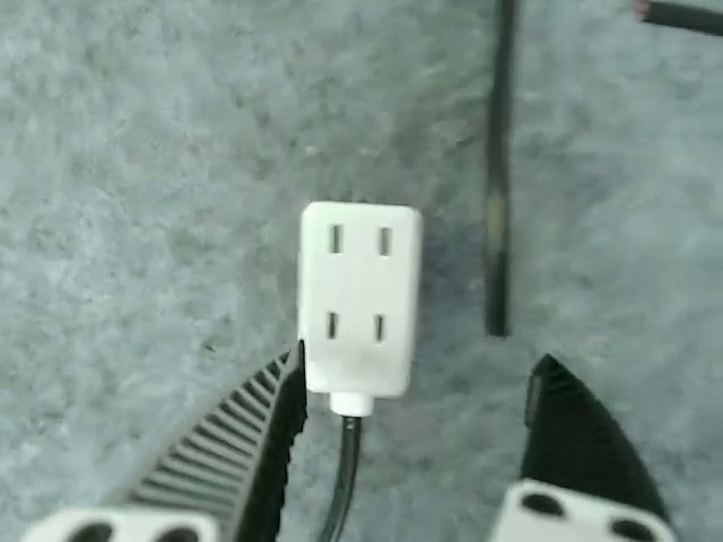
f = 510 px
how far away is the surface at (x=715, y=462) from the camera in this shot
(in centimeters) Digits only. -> 14.0
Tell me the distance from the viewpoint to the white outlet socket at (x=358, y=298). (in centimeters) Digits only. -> 12.1
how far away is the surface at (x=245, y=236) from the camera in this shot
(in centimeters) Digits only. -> 13.3
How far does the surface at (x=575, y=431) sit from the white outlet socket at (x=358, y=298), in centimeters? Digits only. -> 5.2
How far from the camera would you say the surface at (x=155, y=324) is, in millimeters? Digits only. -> 136
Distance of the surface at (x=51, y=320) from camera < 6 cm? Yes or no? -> no
